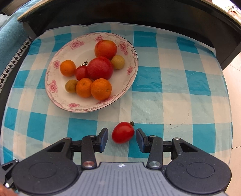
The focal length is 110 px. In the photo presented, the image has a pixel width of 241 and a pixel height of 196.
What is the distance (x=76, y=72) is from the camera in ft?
0.63

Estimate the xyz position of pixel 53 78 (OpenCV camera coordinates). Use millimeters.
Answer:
(-139, -54, 196)

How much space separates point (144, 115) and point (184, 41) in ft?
0.73

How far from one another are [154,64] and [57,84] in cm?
20.3

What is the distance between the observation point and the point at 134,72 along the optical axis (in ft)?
0.57

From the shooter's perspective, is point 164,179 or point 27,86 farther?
point 27,86

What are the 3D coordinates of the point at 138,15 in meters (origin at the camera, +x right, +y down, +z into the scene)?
(0.038, -0.200, 0.190)

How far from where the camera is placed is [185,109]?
0.593 feet

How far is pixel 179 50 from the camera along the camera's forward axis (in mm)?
221

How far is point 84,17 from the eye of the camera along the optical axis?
20.0cm

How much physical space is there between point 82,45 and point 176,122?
10.07 inches

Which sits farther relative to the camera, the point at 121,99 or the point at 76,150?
the point at 121,99

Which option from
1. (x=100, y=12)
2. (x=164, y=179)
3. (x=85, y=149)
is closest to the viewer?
(x=164, y=179)

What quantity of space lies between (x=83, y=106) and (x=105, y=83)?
0.05 m

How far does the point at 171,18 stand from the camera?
0.18 m

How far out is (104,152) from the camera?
0.17 metres

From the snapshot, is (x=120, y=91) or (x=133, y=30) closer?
(x=120, y=91)

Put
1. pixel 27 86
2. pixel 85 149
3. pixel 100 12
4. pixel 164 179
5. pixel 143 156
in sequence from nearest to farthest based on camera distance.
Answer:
pixel 164 179, pixel 85 149, pixel 143 156, pixel 100 12, pixel 27 86

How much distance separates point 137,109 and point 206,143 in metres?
0.15

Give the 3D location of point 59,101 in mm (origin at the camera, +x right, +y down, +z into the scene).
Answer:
(-107, -6, 175)

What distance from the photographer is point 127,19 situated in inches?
8.11

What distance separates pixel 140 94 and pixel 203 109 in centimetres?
12.9

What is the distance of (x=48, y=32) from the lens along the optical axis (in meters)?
0.22
